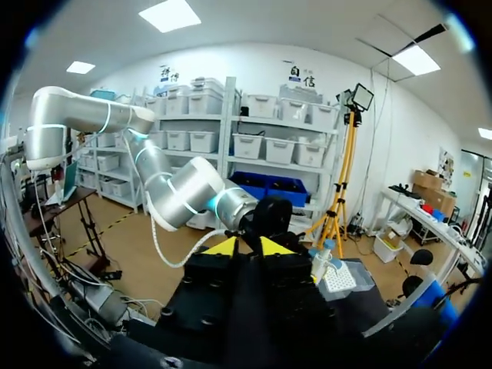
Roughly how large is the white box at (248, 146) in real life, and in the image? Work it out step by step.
Real size ≈ 25.4 cm
Opposite edges: (234, 145), (260, 147)
Size in pixels = √((260 − 234)² + (147 − 145)²) = 26 px
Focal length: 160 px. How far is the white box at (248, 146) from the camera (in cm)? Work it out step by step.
Distance from the camera = focal length × real size / size in pixels = 160 × 25.4 / 26 = 156.3 cm
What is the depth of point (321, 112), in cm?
141.7
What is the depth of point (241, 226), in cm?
31.5
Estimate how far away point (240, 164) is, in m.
2.187
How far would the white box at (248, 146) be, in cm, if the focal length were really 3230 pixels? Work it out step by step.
Distance from the camera = focal length × real size / size in pixels = 3230 × 25.4 / 26 = 3155.5 cm
